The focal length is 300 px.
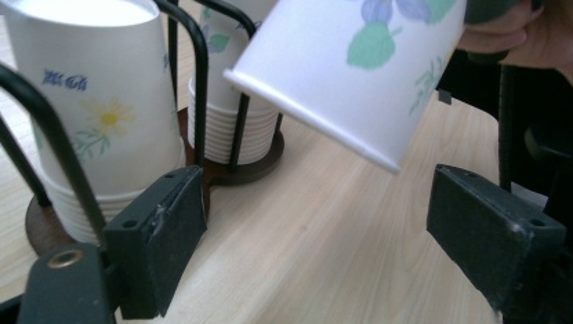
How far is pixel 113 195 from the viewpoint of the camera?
14.4 centimetres

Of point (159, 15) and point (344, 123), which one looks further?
point (159, 15)

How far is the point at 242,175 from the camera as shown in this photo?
0.790 feet

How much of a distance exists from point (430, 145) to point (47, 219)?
0.376 m

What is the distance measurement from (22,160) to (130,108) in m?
0.087

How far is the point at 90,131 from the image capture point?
0.403 feet

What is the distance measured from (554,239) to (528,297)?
14 millimetres

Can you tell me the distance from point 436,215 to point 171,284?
0.255 feet

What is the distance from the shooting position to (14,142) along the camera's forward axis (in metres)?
0.152

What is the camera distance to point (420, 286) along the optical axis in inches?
8.52

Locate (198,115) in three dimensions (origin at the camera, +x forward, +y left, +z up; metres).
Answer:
(0.168, 0.049, 0.026)

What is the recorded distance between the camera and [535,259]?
0.060 meters

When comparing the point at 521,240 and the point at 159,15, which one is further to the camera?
the point at 159,15

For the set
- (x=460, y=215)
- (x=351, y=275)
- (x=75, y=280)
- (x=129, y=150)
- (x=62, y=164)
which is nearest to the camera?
(x=75, y=280)

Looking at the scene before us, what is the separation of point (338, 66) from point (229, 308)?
6.05 inches

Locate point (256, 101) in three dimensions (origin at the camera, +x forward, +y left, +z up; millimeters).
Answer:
(211, 21, 43)

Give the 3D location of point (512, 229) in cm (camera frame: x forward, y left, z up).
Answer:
(6.3, -4.8, -1.4)

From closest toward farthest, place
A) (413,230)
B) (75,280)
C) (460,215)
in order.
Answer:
1. (75,280)
2. (460,215)
3. (413,230)

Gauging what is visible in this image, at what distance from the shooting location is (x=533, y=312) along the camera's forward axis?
2.51 inches

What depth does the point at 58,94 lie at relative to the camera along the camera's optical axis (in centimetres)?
11.2

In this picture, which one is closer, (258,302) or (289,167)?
(258,302)

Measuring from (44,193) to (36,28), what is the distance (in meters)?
0.120

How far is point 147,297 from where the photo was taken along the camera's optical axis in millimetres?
66
